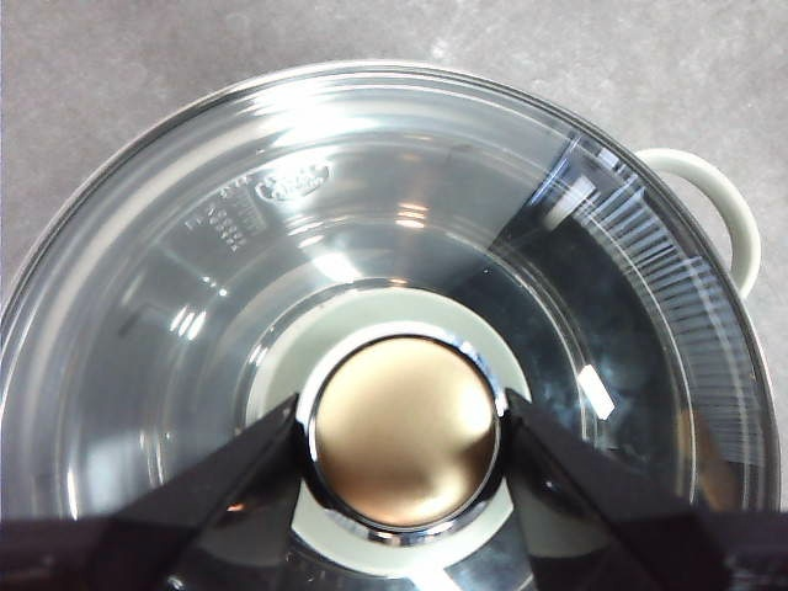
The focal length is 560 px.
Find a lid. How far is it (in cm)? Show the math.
Position in the image: (315, 206)
Endpoints: (15, 292), (729, 283)
Apparent size = √((729 - 15)² + (292 - 283)²) = 714 px
Real size ≈ 21.3 cm
Depth = focal length × real size / apparent size = 560 × 21.3 / 714 = 16.7 cm
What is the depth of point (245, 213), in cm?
17.9
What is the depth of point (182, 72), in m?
0.34
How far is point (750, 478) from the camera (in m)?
0.17
